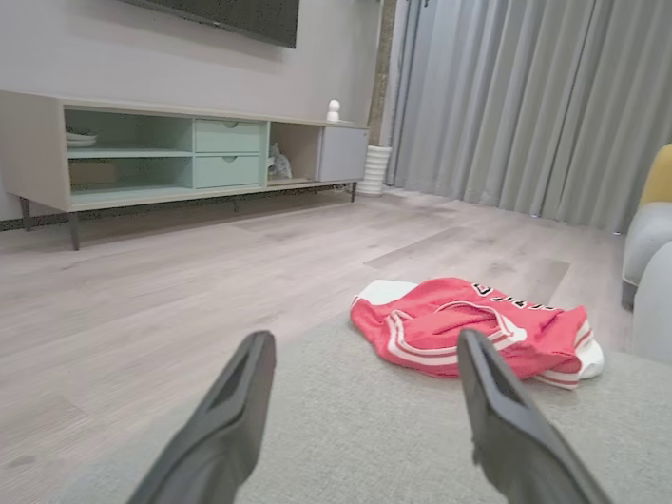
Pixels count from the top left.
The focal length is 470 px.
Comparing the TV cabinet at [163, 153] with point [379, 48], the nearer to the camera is the TV cabinet at [163, 153].
